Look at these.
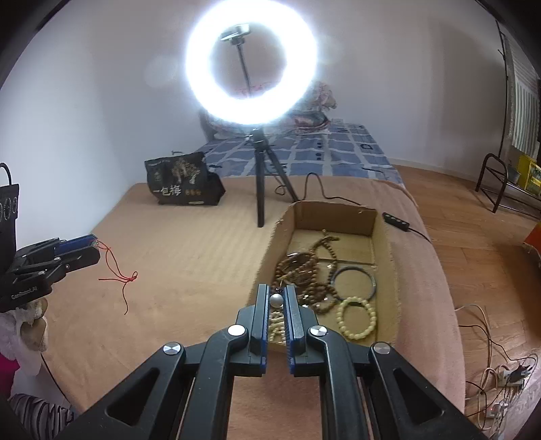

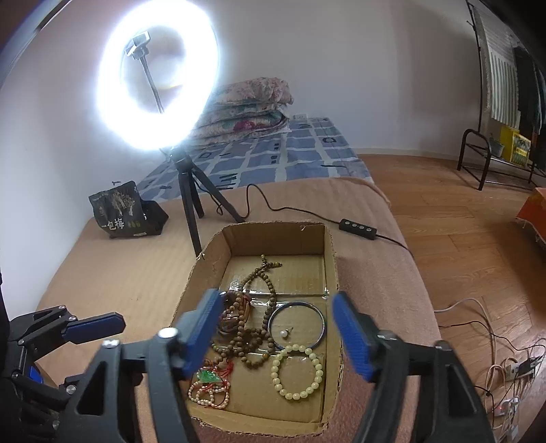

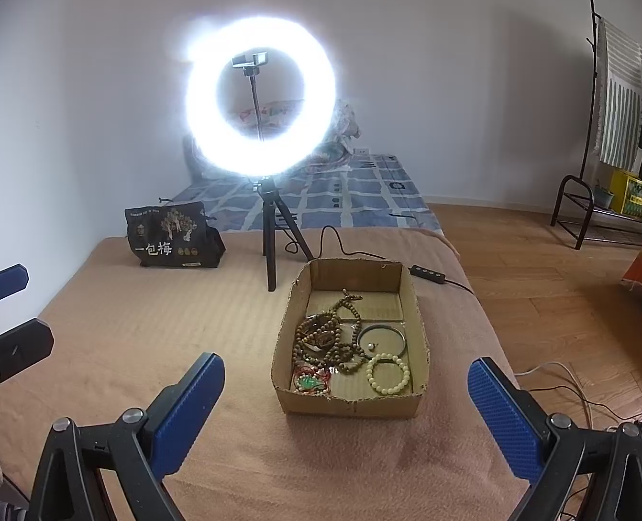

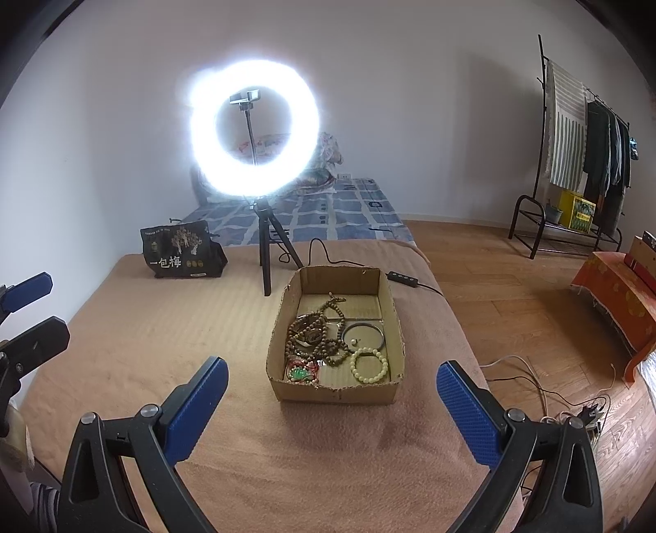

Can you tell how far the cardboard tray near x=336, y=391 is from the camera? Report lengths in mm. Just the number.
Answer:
272
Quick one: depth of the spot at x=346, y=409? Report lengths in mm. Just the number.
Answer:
308
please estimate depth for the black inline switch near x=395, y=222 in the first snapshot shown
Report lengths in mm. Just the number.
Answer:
396
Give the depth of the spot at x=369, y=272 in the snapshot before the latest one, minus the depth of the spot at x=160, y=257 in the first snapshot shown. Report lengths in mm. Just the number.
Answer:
95
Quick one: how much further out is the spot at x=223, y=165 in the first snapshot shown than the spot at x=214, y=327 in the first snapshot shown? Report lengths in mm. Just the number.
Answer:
504
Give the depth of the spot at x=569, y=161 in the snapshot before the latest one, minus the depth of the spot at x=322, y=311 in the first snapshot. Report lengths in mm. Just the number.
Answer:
1170
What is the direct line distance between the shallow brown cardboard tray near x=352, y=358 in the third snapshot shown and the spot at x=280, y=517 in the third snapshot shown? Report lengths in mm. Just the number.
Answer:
235
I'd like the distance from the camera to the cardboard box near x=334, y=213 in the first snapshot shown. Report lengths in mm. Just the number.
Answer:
374
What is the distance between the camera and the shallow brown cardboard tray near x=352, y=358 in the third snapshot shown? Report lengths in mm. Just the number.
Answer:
389
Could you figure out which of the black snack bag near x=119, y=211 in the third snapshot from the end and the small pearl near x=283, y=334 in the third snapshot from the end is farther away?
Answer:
black snack bag
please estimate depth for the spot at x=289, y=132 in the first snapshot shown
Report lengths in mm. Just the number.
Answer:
1081
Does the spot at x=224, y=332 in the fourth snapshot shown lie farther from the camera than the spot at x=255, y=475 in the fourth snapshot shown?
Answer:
Yes
